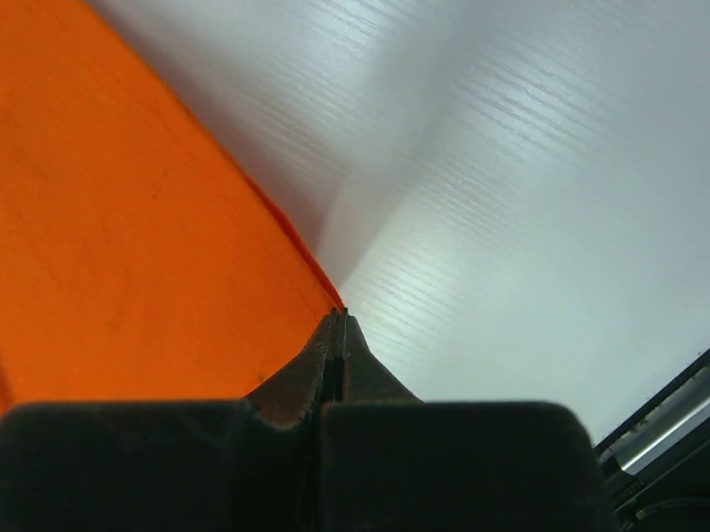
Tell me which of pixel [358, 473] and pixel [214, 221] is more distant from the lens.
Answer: pixel [214, 221]
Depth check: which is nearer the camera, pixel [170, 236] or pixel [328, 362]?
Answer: pixel [328, 362]
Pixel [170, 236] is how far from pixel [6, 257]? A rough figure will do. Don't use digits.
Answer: nine centimetres
